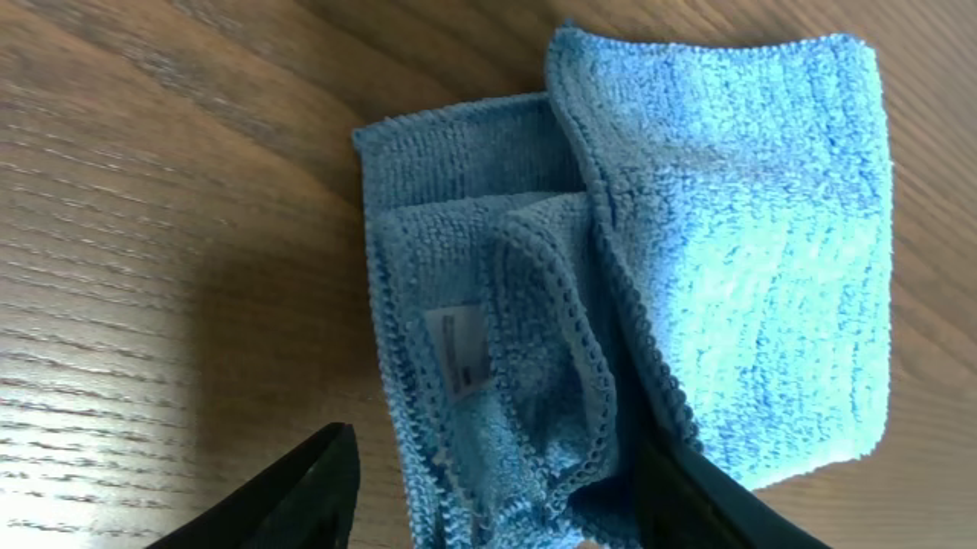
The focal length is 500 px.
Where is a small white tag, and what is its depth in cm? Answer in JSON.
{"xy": [454, 354], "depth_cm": 9.8}
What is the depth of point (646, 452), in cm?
8.9
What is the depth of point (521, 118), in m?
0.120
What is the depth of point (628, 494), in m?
0.097
